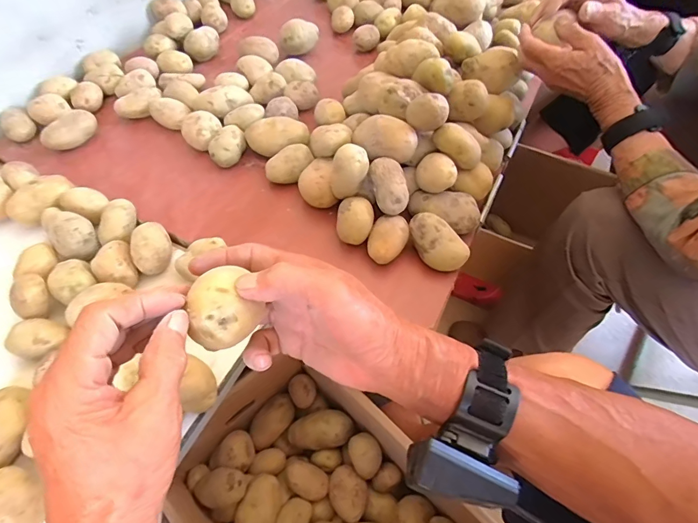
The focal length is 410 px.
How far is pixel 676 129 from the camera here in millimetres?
704

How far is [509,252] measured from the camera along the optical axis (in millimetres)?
748

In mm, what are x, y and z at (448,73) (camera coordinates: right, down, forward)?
(131, -246, 534)

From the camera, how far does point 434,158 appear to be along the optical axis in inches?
20.55

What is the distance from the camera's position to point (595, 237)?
0.489 metres

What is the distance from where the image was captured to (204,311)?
0.864ft

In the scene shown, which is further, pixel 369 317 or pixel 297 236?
pixel 297 236

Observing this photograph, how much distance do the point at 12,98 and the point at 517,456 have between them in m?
0.875

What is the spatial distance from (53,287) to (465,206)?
50.8 cm

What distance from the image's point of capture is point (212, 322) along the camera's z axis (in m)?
0.265

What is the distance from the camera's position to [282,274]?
0.259 m

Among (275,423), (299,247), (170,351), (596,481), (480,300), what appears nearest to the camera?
(170,351)

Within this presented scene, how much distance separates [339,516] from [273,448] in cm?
14.5

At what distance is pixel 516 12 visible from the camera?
729 mm

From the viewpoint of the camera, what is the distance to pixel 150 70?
736 millimetres

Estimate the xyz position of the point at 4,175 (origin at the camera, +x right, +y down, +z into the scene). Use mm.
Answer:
(-501, -125, 591)

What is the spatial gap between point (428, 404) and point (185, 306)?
0.176 metres

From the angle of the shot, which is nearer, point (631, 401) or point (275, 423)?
point (631, 401)

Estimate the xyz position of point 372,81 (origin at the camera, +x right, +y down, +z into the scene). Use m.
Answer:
(0.034, -0.259, 0.586)

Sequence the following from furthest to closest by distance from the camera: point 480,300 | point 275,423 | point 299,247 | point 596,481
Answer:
point 480,300, point 275,423, point 299,247, point 596,481

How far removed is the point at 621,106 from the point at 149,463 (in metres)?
0.580

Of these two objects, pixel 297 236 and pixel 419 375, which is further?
pixel 297 236

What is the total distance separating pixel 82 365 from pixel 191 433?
25.6cm
